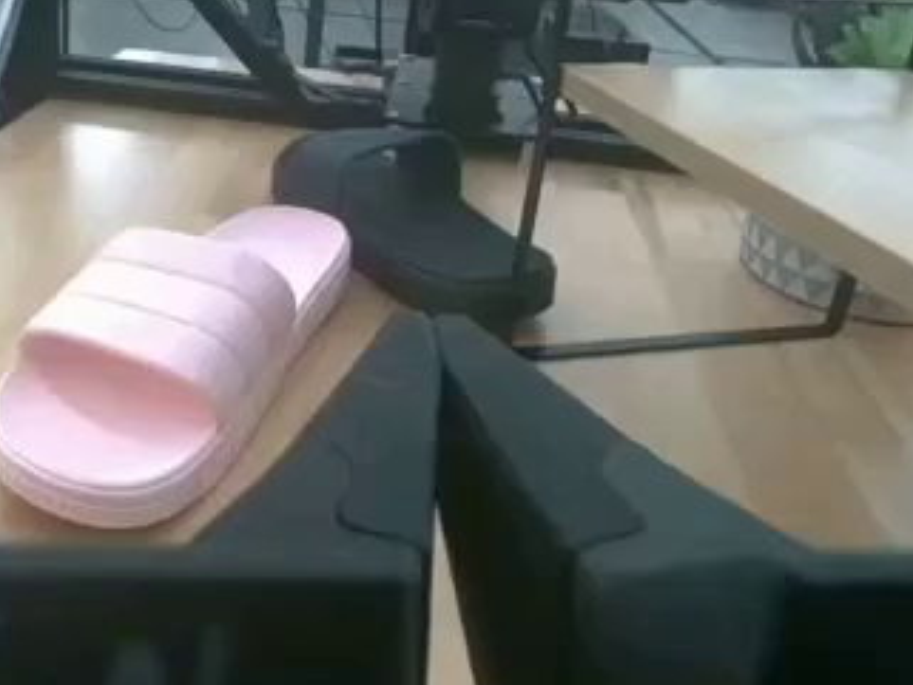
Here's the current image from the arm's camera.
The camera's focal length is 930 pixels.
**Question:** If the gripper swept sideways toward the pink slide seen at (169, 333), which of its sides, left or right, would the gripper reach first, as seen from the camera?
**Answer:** right

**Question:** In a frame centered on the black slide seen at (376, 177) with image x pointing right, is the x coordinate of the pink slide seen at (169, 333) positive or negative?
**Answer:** negative

